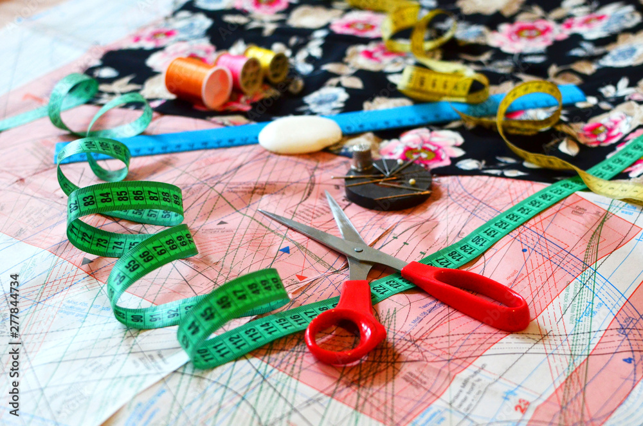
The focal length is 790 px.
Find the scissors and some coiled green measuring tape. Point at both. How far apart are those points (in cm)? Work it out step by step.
Scissors: at (411, 272), depth ≈ 44.8 cm
Coiled green measuring tape: at (147, 246), depth ≈ 44.9 cm
Difference across the image ≈ 15.1 cm
Depth difference = 44.9 - 44.8 = 0.1 cm
Distance = √(difference across the image² + depth difference²) = √(15.1² + 0.1²) = 15.1 cm
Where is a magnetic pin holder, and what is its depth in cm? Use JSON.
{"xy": [385, 181], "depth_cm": 53.2}
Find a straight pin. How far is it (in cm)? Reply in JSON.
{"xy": [404, 195], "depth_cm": 51.6}
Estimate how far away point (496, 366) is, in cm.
41.1
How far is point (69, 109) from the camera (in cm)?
65.9
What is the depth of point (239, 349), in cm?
41.8
